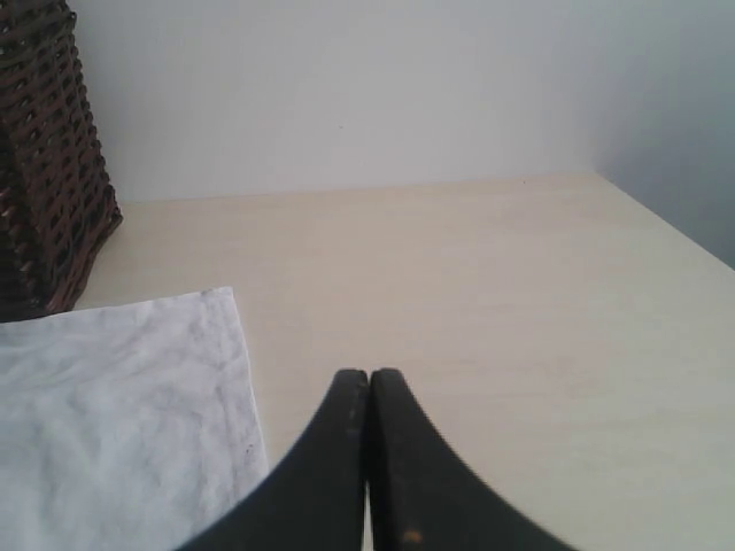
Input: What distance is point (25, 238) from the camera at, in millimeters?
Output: 389 mm
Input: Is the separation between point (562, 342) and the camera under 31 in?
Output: Yes
